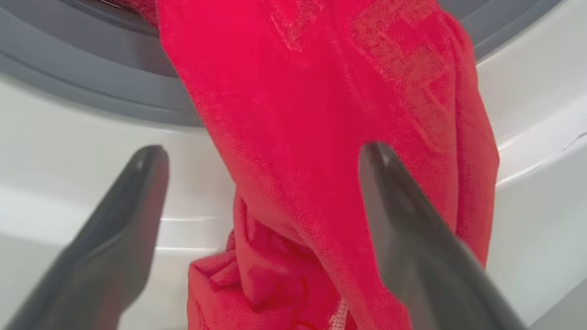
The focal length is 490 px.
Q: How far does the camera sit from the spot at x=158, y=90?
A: Looks like 243 mm.
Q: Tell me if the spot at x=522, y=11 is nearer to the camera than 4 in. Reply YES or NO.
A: NO
